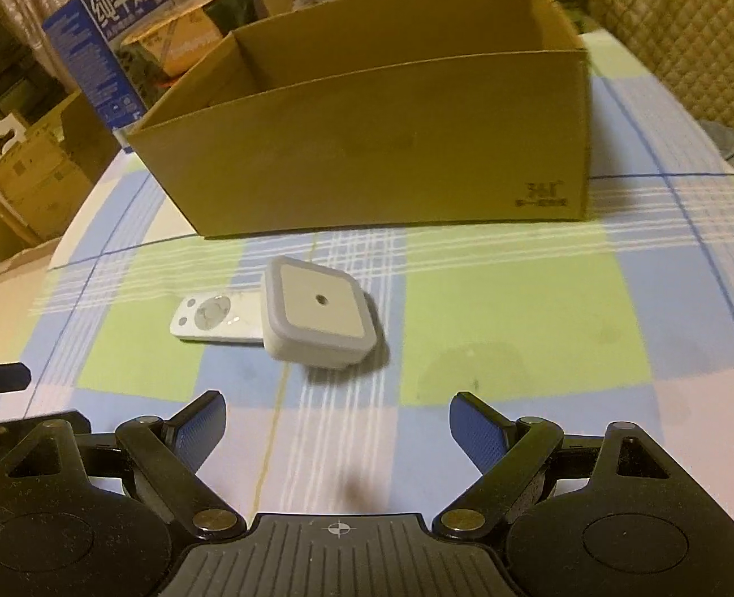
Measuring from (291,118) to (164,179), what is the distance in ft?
0.469

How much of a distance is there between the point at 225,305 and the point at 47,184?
1166mm

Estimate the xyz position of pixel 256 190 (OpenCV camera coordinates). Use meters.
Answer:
(-0.084, -0.083, 0.310)

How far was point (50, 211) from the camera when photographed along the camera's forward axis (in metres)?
1.068

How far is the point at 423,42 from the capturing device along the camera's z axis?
370mm

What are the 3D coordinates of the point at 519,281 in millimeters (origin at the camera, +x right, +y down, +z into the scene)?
(98, -11, 259)

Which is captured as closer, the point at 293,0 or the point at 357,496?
the point at 357,496

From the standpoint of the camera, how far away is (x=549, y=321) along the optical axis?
23.6 cm

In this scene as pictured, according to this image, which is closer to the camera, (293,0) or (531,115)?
(531,115)

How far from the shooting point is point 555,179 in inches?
9.61

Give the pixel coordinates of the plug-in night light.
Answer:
(317, 314)

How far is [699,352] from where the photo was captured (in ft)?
0.622

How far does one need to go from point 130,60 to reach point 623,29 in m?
0.745

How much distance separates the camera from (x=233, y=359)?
0.283 meters

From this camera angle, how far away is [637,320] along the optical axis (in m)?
0.216

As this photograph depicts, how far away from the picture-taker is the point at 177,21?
1.308 ft

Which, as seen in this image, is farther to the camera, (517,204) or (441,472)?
(517,204)

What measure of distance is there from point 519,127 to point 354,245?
0.153 m
